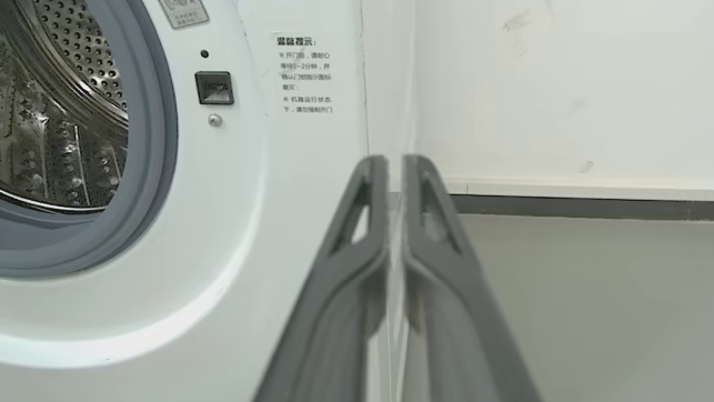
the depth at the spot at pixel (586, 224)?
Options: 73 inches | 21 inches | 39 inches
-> 39 inches
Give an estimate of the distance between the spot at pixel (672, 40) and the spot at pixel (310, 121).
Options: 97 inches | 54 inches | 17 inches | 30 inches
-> 30 inches
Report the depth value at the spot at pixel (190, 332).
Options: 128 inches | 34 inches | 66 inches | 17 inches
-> 17 inches
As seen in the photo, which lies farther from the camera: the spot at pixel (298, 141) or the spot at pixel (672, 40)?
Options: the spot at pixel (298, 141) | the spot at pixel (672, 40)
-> the spot at pixel (672, 40)
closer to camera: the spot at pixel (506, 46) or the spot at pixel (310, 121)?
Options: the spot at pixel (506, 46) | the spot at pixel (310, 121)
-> the spot at pixel (310, 121)
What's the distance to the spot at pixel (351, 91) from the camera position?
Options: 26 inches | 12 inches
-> 12 inches
